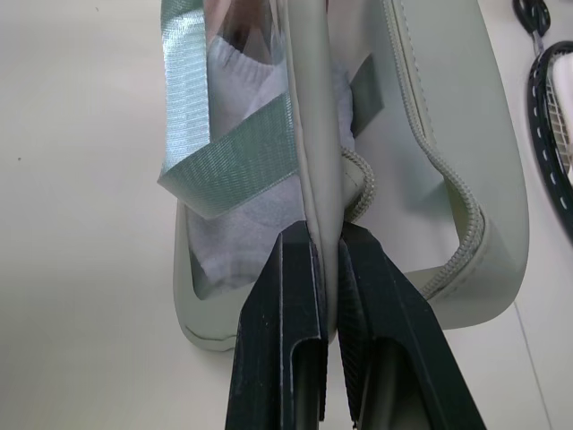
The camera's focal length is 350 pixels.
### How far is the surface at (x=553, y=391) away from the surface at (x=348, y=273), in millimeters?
348 mm or so.

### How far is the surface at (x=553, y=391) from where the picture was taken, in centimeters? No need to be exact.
30 cm, roughly.

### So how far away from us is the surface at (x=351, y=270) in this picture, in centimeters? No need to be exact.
About 7 cm from the camera.

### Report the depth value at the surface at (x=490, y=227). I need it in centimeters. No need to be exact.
Depth: 8 cm.

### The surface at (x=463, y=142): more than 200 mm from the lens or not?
No.

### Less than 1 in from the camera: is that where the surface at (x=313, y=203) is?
No.

